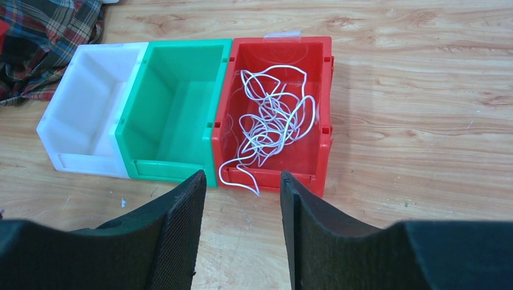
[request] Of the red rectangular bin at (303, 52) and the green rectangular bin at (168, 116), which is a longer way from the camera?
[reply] green rectangular bin
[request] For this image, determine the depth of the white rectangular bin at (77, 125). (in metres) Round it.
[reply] 0.38
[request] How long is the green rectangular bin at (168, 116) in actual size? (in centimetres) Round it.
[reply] 18
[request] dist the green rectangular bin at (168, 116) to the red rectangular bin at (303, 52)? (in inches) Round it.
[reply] 8
